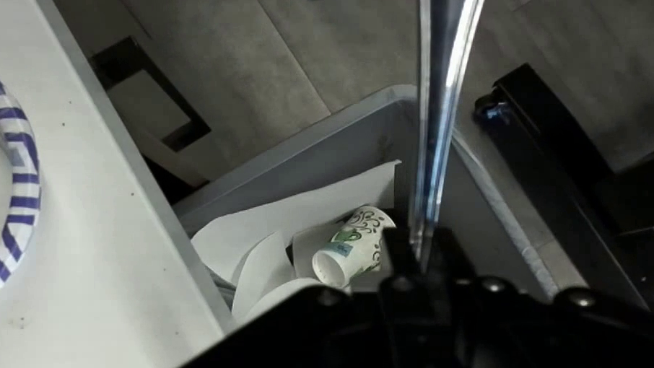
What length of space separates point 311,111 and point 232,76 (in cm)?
19.9

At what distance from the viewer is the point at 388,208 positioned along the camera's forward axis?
2.620 feet

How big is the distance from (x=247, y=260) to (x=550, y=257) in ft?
2.336

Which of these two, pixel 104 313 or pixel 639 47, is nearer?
pixel 104 313

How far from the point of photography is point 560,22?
119.9 centimetres

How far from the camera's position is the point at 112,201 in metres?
0.276

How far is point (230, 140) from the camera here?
1181mm

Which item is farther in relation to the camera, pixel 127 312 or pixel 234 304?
pixel 234 304

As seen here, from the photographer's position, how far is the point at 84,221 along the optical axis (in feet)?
0.900

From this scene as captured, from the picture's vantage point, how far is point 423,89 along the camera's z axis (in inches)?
5.63

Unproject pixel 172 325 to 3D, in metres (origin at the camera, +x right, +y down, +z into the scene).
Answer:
(-0.078, 0.071, 0.262)

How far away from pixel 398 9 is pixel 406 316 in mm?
1199

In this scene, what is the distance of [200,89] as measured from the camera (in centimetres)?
120.9

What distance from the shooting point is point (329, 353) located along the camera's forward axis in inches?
4.58

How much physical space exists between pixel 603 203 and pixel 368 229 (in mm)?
496

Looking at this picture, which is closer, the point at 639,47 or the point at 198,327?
the point at 198,327

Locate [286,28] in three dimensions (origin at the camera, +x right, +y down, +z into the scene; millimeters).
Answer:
(-92, -353, 1228)
